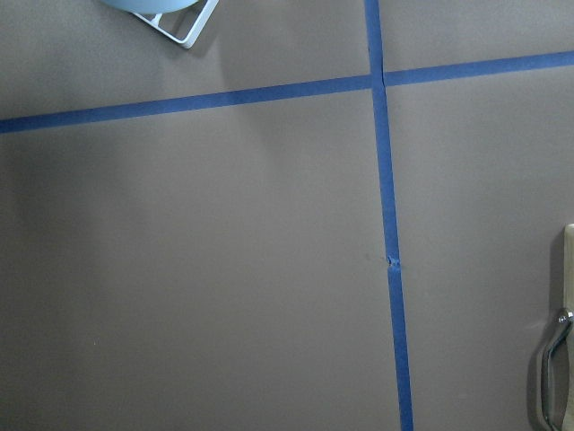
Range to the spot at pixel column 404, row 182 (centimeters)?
30.8 centimeters
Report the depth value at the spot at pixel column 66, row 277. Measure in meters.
0.323 meters
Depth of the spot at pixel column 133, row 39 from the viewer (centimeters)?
30.1 centimeters
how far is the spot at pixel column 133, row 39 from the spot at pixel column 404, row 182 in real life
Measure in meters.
0.223 meters
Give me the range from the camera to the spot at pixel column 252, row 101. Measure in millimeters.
304 millimeters
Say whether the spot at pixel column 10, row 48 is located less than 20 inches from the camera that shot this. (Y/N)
Y
